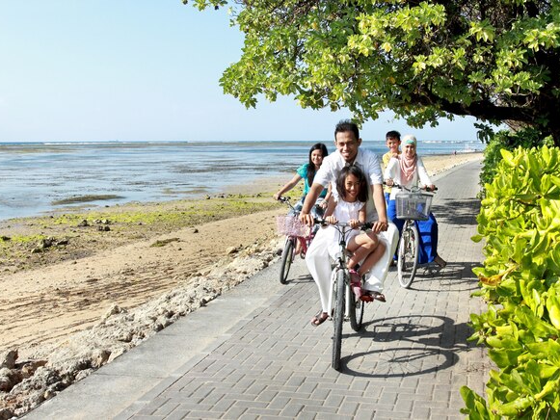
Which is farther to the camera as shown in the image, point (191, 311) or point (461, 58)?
point (461, 58)

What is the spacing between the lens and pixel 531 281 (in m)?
2.55

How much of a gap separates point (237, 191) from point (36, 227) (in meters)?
13.2

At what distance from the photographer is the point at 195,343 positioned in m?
6.23

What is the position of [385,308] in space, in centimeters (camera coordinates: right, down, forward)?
(117, 110, 745)

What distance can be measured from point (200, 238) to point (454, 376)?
11834mm

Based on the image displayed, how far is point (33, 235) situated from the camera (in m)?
18.2

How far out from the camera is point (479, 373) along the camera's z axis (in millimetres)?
5308

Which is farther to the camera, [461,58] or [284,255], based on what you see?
[461,58]

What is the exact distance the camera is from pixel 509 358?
2.49 m

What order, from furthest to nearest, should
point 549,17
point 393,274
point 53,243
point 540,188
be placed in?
point 53,243 → point 549,17 → point 393,274 → point 540,188

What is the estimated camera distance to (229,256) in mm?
13795

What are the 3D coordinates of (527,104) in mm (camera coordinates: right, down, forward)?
(4735, -2018, 12760)

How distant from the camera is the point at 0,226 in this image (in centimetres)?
2040

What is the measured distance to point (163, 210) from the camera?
23.7 meters

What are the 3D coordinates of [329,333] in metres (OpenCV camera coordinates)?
(0.48, 1.21, 6.52)

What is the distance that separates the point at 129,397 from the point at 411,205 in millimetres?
4401

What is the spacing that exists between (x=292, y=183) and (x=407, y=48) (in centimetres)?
448

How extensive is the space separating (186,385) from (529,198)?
300 centimetres

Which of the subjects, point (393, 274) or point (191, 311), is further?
point (393, 274)

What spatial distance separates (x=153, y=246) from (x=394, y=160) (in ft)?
26.9

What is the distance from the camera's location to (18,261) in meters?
14.6

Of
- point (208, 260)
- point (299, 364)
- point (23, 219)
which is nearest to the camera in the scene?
point (299, 364)
